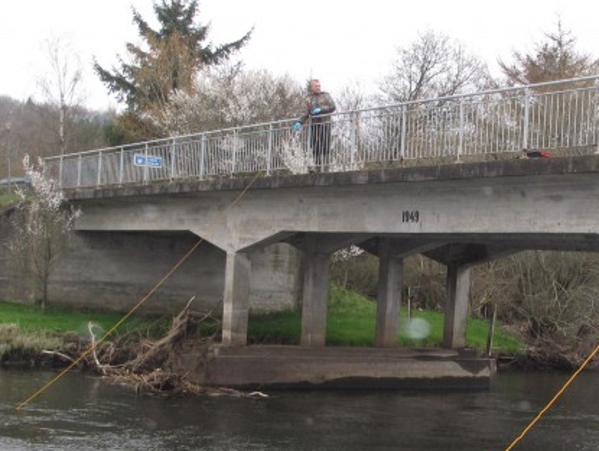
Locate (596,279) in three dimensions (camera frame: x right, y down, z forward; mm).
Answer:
(10814, 1924, 39091)

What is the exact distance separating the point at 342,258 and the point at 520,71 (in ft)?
42.4

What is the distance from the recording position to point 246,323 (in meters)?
29.5

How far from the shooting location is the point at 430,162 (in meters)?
22.3

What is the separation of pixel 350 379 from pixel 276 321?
6140 millimetres

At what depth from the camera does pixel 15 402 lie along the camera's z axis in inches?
896

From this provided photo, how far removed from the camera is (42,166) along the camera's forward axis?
3642 cm

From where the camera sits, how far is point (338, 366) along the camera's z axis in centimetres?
2882

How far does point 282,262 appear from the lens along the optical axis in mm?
36281

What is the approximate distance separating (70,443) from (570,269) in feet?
83.5

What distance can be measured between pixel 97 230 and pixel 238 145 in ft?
26.4

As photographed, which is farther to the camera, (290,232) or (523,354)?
(523,354)

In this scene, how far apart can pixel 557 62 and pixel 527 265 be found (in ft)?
33.4

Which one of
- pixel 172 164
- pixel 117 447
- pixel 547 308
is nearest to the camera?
pixel 117 447

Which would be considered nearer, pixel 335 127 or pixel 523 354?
pixel 335 127

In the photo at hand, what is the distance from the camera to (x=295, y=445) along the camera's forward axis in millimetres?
19019

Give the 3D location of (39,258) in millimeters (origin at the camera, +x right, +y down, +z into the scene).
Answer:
(-7889, 1050, 34710)

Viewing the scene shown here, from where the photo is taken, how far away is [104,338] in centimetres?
3033

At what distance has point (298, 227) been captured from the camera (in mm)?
26576

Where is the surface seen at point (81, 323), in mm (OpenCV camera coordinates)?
(-6355, 2897, 32959)

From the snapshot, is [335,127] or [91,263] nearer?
[335,127]

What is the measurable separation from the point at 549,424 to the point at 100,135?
123ft

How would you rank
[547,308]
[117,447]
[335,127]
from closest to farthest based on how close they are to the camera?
[117,447] → [335,127] → [547,308]
